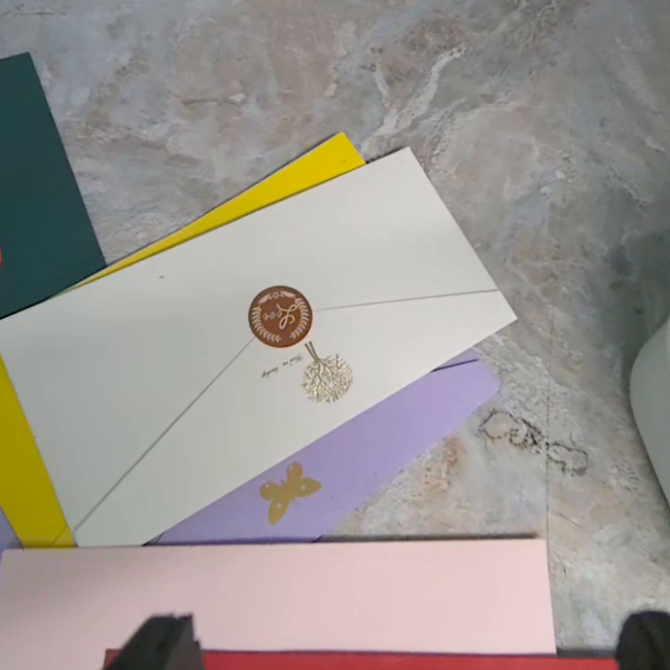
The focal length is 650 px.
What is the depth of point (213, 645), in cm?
25.7
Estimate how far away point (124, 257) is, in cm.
31.4
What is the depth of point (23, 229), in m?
0.311
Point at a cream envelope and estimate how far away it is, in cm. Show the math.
Pixel: (183, 370)
Endpoints: (38, 446), (478, 258)
Size in pixels = sqrt((478 - 38)^2 + (446 - 258)^2) = 478 px
Real size ≈ 21.9 cm
Depth = focal length * real size / size in pixels = 650 * 21.9 / 478 = 29.8 cm
